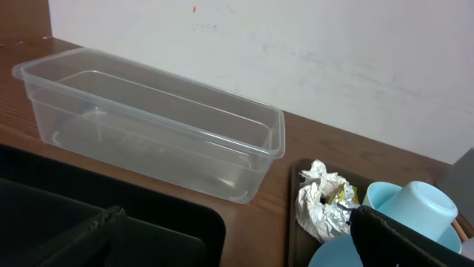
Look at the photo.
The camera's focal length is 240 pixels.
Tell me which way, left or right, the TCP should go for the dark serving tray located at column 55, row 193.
Left.

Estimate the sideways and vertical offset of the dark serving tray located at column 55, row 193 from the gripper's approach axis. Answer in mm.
Left: 197 millimetres / down: 99 millimetres.

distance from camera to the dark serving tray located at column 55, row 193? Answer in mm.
256 millimetres.

